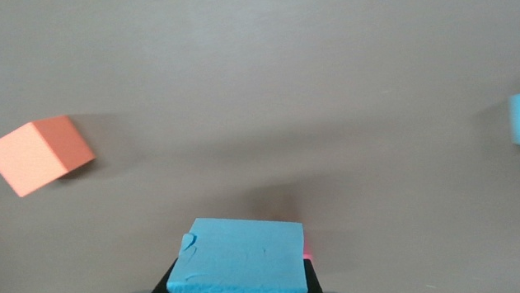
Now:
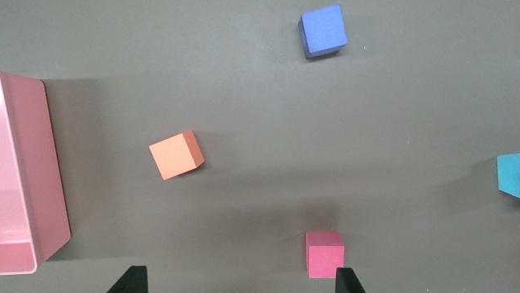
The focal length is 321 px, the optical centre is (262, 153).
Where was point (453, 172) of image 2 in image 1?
[452, 127]
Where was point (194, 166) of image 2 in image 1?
[64, 169]
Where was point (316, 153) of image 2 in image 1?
[255, 124]
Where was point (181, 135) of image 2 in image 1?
[30, 126]
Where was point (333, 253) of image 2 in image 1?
hidden
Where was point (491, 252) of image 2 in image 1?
[509, 226]
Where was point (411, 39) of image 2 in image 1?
out of view
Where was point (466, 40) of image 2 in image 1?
out of view
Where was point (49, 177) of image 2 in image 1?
out of view
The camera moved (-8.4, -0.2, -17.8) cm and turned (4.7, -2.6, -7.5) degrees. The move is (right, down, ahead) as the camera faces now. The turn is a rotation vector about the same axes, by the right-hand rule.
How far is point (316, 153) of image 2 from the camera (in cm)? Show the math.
Same point in image 1: (255, 124)
Lens distortion: small
With the camera's turn undone = (255, 124) rotated by (-4.7, 2.6, 7.5) degrees = (272, 151)
Shift in x = 272 − 316 = -44 px
Pixels from centre = 272 − 262 = 10 px
Depth = (focal length × move right − pixels from centre × move ahead) / shift = (321 × (-8.4) − 10 × (-17.8)) / (-44) = (-2696.4 − (-178)) / (-44) = -2518.4 / (-44) = 57.2 cm
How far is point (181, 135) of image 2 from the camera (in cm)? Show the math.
Same point in image 1: (30, 126)
Lens distortion: small
With the camera's turn undone = (30, 126) rotated by (-4.7, 2.6, 7.5) degrees = (57, 125)
Shift in x = 57 − 181 = -124 px
Pixels from centre = 57 − 262 = -205 px
Depth = (focal length × move right − pixels from centre × move ahead) / shift = (321 × (-8.4) − (-205) × (-17.8)) / (-124) = (-2696.4 − 3649) / (-124) = -6345.4 / (-124) = 51.2 cm
